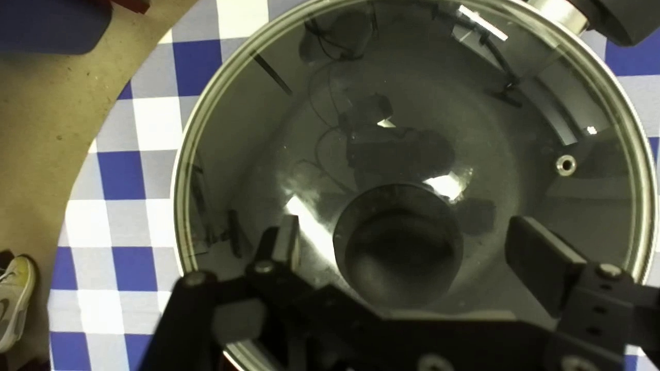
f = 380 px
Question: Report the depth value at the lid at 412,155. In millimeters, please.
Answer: ~293 mm

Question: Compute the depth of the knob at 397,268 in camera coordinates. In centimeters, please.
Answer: ~15.8 cm

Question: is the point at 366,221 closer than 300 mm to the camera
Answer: yes

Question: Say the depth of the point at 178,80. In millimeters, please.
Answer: ~312 mm

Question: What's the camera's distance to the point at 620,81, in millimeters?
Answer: ~269 mm

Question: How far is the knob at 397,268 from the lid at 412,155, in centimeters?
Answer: ~15.2 cm

